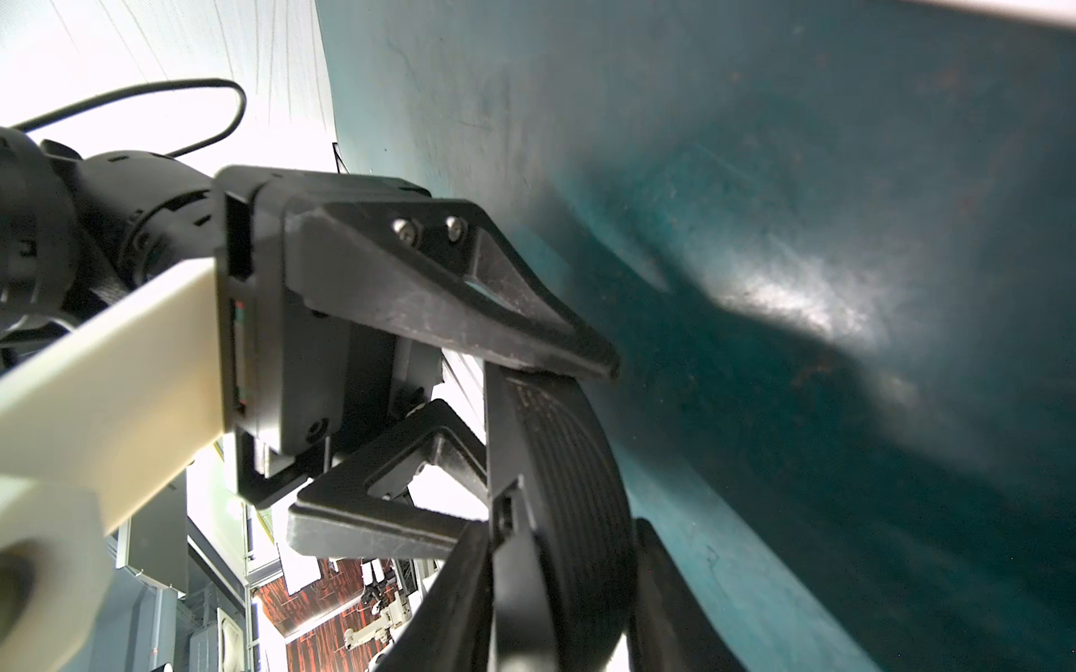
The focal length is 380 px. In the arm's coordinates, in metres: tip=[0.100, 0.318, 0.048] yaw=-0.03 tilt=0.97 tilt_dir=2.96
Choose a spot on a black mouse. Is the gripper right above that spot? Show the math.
Black mouse: at (559, 465)
Where the gripper would land: (661, 476)
Gap right in the picture ≈ 0.009 m (measured parallel to the ground, though from here the point appears left of the landing spot)
Gap up in the picture ≈ 0.029 m
Picture right, in the arm's axes = (cos(yaw), sin(yaw)) = (cos(-0.03), sin(-0.03)) = (1.000, -0.030)
Picture up, in the arm's axes = (-sin(yaw), cos(yaw)) = (0.030, 1.000)
Move = gap right × picture right + gap up × picture up = 0.009 × (1.000, -0.030) + 0.029 × (0.030, 1.000) = (0.010, 0.029) m
Goal = tip + move = (0.100, 0.318) + (0.010, 0.029) = (0.110, 0.347) m
Distance to move = √(0.010² + 0.029²) = 0.031 m
Lined up (within 0.02 m)? 0.031 ≥ 0.02, so no
